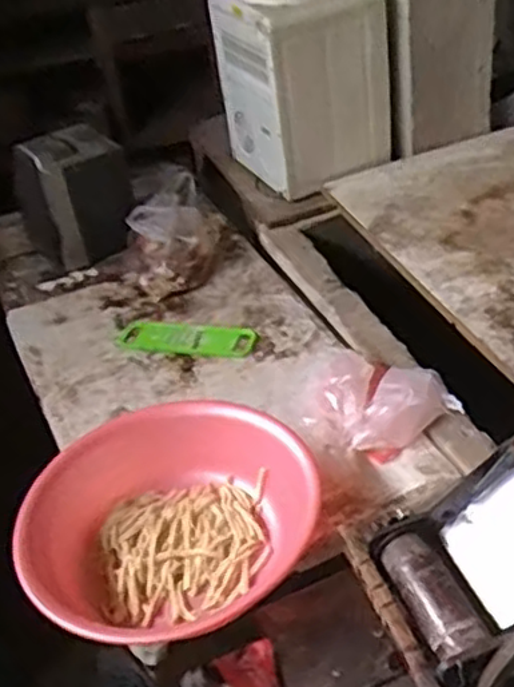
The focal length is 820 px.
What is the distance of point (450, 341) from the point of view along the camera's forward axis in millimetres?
1440

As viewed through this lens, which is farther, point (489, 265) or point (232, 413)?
point (489, 265)

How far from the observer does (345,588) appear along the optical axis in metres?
1.089

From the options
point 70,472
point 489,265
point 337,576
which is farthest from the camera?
point 489,265

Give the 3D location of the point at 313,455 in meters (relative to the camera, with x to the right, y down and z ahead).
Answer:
(0.091, 0.180, 1.303)

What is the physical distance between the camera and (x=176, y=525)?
1228 mm

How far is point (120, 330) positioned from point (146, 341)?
0.289 ft

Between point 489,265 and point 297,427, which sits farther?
point 489,265

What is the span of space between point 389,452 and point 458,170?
3.073ft

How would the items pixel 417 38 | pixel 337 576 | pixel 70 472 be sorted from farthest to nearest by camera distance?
1. pixel 417 38
2. pixel 70 472
3. pixel 337 576

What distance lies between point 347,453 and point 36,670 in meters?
0.925

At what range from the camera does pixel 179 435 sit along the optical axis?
1270 millimetres

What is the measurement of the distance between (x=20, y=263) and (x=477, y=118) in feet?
3.870

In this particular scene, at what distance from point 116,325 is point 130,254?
20.8cm

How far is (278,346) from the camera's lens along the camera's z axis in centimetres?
159.1

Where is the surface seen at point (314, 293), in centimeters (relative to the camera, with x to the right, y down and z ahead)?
(12.0, -10.2, 169.7)

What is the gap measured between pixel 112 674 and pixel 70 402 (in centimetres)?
58.1

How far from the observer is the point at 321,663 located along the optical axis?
100.6 centimetres

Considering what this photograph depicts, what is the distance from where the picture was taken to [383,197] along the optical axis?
1.943 m

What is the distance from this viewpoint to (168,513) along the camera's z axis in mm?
1247

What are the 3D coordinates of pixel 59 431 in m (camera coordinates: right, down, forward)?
(-0.345, 0.156, 1.466)

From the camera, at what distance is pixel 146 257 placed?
5.959 feet
